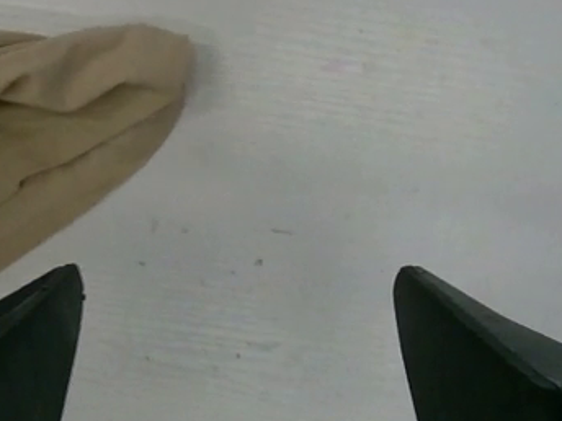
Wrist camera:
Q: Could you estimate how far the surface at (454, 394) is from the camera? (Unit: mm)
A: about 111 millimeters
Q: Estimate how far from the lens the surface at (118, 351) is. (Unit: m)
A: about 0.32 meters
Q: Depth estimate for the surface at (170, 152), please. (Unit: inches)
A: about 12 inches
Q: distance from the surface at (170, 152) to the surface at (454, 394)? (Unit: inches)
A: about 9 inches
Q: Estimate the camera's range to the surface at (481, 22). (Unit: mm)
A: about 300 millimeters
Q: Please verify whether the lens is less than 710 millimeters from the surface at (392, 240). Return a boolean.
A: true
